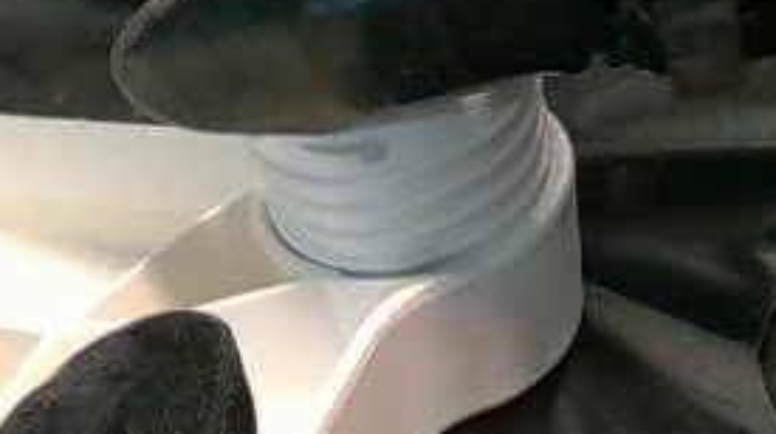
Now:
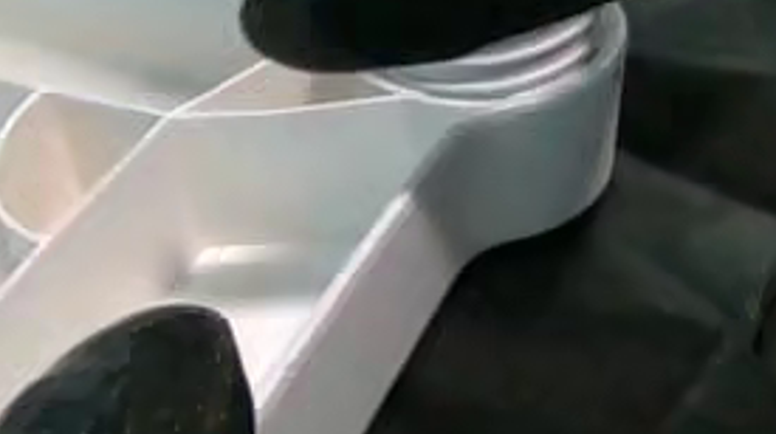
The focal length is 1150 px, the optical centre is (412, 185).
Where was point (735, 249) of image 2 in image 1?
[735, 411]
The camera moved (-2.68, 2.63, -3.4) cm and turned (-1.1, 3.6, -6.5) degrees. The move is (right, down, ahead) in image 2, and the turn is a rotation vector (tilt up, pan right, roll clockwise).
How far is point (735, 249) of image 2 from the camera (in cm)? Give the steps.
In image 1: (735, 411)
Lens distortion: small
Corrected for the turn = (735, 411) rotated by (1.1, -3.6, 6.5) degrees = (632, 415)
Shift in y = 415 − 249 = 166 px
Pixels from centre = 415 − 185 = 230 px
Depth = (focal length × move down − pixels from centre × move ahead) ÷ shift = (1150 × 2.63 − 230 × (-3.4)) ÷ 166 = (3024.5 − (-782)) ÷ 166 = 3806.5 ÷ 166 = 22.9 cm
